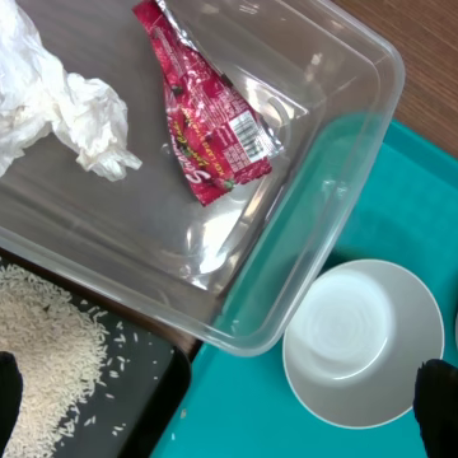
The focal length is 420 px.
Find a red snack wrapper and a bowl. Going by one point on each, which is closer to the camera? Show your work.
Red snack wrapper: pixel (223, 141), depth ≈ 28.3 cm
Bowl: pixel (364, 335), depth ≈ 33.2 cm
Comparison: 28.3 < 33.2
Closer: red snack wrapper
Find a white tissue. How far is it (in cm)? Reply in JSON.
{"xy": [47, 101], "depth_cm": 23.9}
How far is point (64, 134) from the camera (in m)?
0.253
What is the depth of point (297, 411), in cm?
33.1
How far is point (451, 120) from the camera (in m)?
0.342
